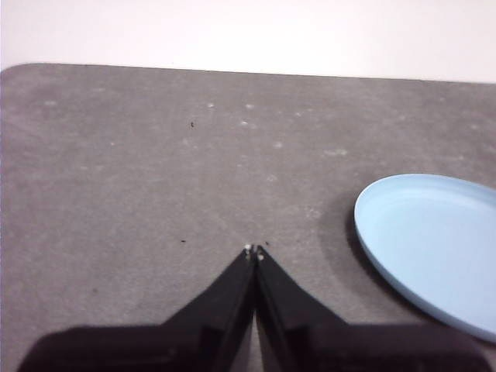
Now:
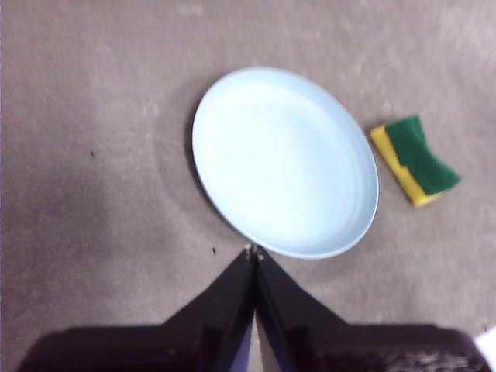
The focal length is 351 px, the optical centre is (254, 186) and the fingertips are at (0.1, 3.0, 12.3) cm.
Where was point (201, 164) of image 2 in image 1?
[368, 253]
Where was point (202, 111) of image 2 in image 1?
[361, 209]
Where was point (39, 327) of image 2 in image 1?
out of view
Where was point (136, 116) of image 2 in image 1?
[301, 218]
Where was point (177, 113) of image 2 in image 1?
[336, 215]
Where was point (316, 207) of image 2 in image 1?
out of view
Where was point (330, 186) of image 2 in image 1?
out of view
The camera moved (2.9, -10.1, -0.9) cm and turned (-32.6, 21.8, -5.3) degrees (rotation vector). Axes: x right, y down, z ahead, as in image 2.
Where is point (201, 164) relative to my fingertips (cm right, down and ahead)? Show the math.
Same point in image 1: (368, 253)
Lens distortion: small
Without the rotation = (368, 253) rotated by (32.6, -21.8, 5.3) degrees = (232, 49)
Disparity in y = 49 - 164 = -115 px
Pixels from centre = 49 - 186 = -137 px
Depth = (focal length × move down - pixels from centre × move ahead) / disparity = (351 × (-10.1) - (-137) × (-0.9)) / (-115) = (-3545.1 - 123.3) / (-115) = -3668.4 / (-115) = 31.9 cm
Right of the camera = (x - centre x) × depth / focal length = (201 - 254) × 31.9 / 351 = -4.8 cm
Down from the camera = (y - centre y) × depth / focal length = (164 - 186) × 31.9 / 351 = -2.0 cm
Offset = (right, down, depth) - fingertips = (-4.8, -2.0, 31.9) - (0.1, 3.0, 12.3) = (-4.9, -5.0, 19.6) cm
Would the fingertips close on that exact spot? no
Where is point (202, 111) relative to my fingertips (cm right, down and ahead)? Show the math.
Same point in image 1: (361, 209)
Lens distortion: small
Without the rotation = (361, 209) rotated by (32.6, -21.8, 5.3) degrees = (233, -1)
Disparity in y = -1 - 111 = -112 px
Pixels from centre = -1 - 186 = -187 px
Depth = (focal length × move down - pixels from centre × move ahead) / disparity = (351 × (-10.1) - (-187) × (-0.9)) / (-112) = (-3545.1 - 168.3) / (-112) = -3713.4 / (-112) = 33.2 cm
Right of the camera ≈ -4.8 cm
Down from the camera ≈ -7.0 cm
Offset = (right, down, depth) - fingertips = (-4.8, -7.0, 33.2) - (0.1, 3.0, 12.3) = (-4.9, -10.0, 20.9) cm
Would the fingertips close on that exact spot? no
